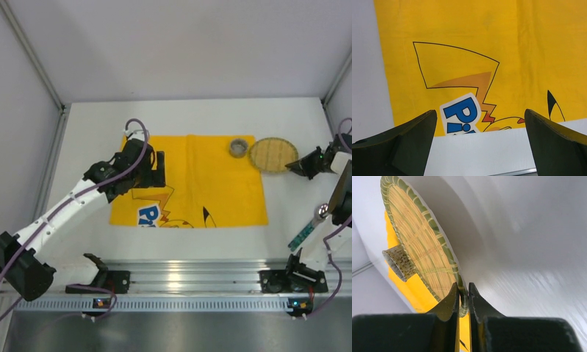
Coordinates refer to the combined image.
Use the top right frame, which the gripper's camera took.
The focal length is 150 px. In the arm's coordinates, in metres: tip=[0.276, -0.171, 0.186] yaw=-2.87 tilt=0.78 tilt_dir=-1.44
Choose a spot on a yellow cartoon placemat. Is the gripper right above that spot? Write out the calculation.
Yellow cartoon placemat: at (516, 51)
Going straight down, the gripper lands at: (469, 95)
Gap right in the image ≈ 0.096 m
Gap up in the image ≈ 0.091 m
Image right, in the arm's axes = (cos(yaw), sin(yaw)) = (cos(-2.87), sin(-2.87)) = (-0.963, -0.268)
Image up, in the arm's axes = (-sin(yaw), cos(yaw)) = (0.268, -0.963)
Move = gap right · image right + gap up · image up = 0.096 · (-0.963, -0.268) + 0.091 · (0.268, -0.963) = (-0.068, -0.113) m
Goal = tip + move = (0.276, -0.171) + (-0.068, -0.113) = (0.208, -0.284) m
Length of the move = √((-0.068)² + (-0.113)²) = 0.132 m
Lined up (within 0.02 m)? 0.132 ≥ 0.02, so no
